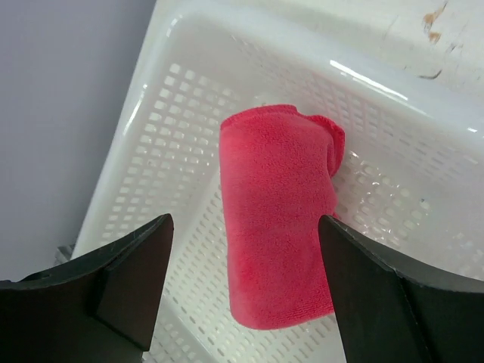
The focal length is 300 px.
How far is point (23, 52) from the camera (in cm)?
31.5
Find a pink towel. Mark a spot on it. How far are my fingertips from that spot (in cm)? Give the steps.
Where the fingertips would meet: pixel (245, 222), depth: about 14.9 cm
Pink towel: pixel (281, 154), depth: about 19.9 cm
Forward = object depth - fingertip depth = 19.9 - 14.9 = 5.0 cm
Right of the fingertips: about 2.4 cm
Down from the fingertips: about -3.9 cm
Total distance = sqrt(forward^2 + right^2 + down^2) = sqrt(5.0^2 + 2.4^2 + (-3.9)^2) = 6.8 cm
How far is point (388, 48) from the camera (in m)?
0.226
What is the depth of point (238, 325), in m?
0.310
